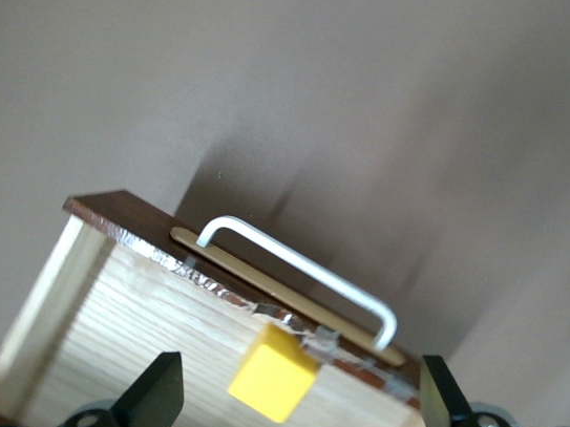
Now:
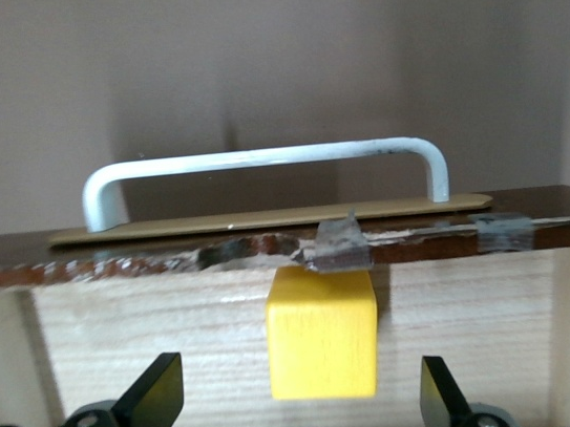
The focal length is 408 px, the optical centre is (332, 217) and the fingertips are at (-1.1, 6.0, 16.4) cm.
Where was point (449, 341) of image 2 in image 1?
[331, 416]
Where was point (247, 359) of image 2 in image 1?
[214, 355]
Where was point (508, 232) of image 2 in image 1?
[400, 390]
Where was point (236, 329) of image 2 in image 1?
[220, 334]
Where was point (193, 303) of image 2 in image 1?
[208, 305]
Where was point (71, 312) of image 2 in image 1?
[134, 261]
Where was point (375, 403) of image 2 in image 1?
[265, 425]
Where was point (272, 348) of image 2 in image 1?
[246, 366]
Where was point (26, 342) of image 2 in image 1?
[92, 259]
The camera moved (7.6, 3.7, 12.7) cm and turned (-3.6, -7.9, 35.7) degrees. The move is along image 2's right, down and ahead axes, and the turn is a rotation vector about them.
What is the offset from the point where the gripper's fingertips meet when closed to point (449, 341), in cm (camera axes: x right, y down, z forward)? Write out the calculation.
Same point in image 1: (331, 416)
Lens distortion: small
Without the rotation = (331, 416) rotated by (3.6, 7.9, -35.7) degrees = (493, 338)
Parallax in x = 493 - 449 = 44 px
Pixels from centre = 493 - 332 = 161 px
Depth = (focal length · move right - pixels from centre · move ahead) / parallax = (408 · 7.6 - 161 · 12.7) / 44 = (3100.8 - 2044.7) / 44 = 1056.1 / 44 = 24.0 cm
Right of the camera = (x - centre x) · depth / focal length = (449 - 332) · 24.0 / 408 = 6.9 cm
Down from the camera = (y - centre y) · depth / focal length = (341 - 217) · 24.0 / 408 = 7.3 cm
Offset = (right, down, depth) - fingertips = (6.9, 7.3, 24.0) - (-1.1, 6.0, 16.4) = (8.0, 1.3, 7.6) cm
If I closed now, would that point be between the fingertips? no
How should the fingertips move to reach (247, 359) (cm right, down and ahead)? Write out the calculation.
Same point in image 1: (214, 355)
Lens distortion: small
Without the rotation = (214, 355) rotated by (3.6, 7.9, -35.7) degrees = (362, 351)
Parallax in x = 362 - 247 = 115 px
Pixels from centre = 362 - 332 = 30 px
Depth = (focal length · move right - pixels from centre · move ahead) / parallax = (408 · 7.6 - 30 · 12.7) / 115 = (3100.8 - 381) / 115 = 2719.8 / 115 = 23.7 cm
Right of the camera = (x - centre x) · depth / focal length = (247 - 332) · 23.7 / 408 = -4.9 cm
Down from the camera = (y - centre y) · depth / focal length = (359 - 217) · 23.7 / 408 = 8.2 cm
Offset = (right, down, depth) - fingertips = (-4.9, 8.2, 23.7) - (-1.1, 6.0, 16.4) = (-3.8, 2.2, 7.3) cm
If I closed now, would that point be between the fingertips? no
